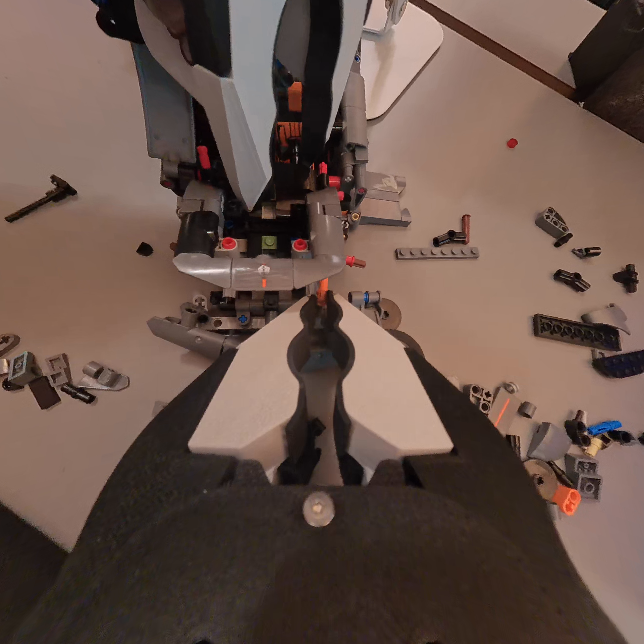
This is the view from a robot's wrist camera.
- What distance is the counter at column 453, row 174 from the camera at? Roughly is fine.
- 224 mm
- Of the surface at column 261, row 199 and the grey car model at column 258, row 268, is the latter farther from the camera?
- no
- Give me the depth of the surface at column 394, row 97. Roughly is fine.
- 234 mm
